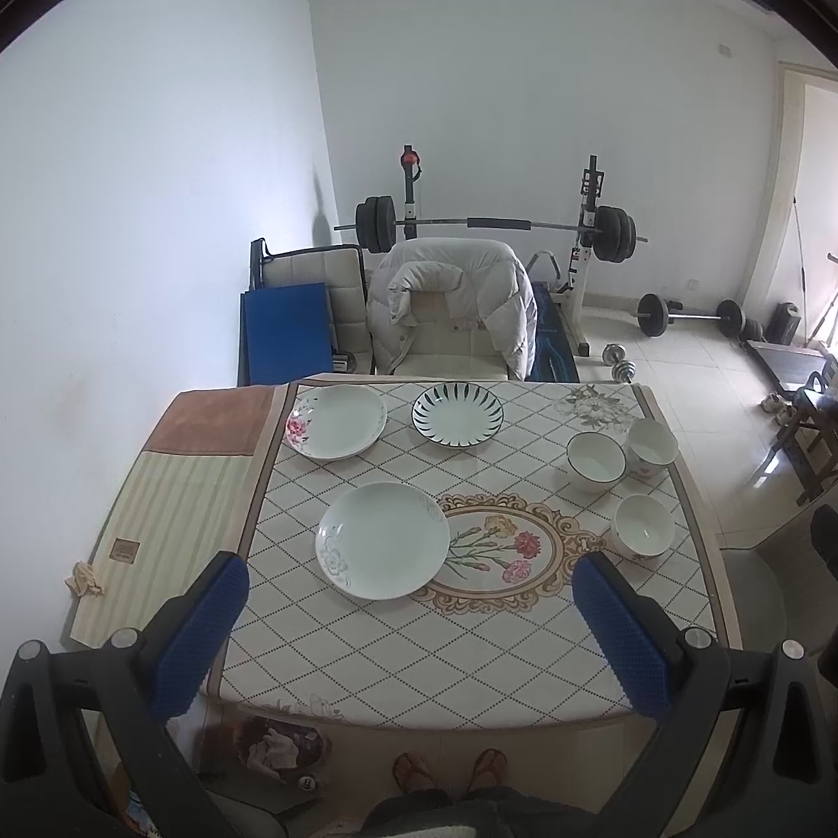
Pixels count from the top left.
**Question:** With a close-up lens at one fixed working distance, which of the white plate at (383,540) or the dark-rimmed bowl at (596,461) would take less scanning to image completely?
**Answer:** the dark-rimmed bowl

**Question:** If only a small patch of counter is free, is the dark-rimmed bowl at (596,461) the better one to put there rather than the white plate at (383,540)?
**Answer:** yes

